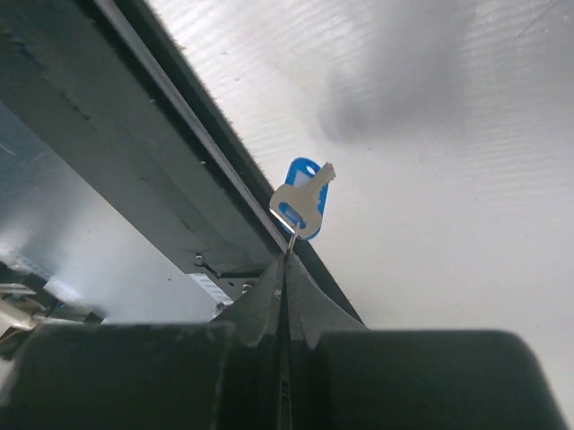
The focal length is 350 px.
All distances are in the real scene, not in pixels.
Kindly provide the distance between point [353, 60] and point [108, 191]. Around 24.0 cm, point to point.
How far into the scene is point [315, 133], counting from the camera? Somewhere near 18.7 cm.
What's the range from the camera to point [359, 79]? Close to 15.6 cm.
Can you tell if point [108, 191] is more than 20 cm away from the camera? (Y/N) Y
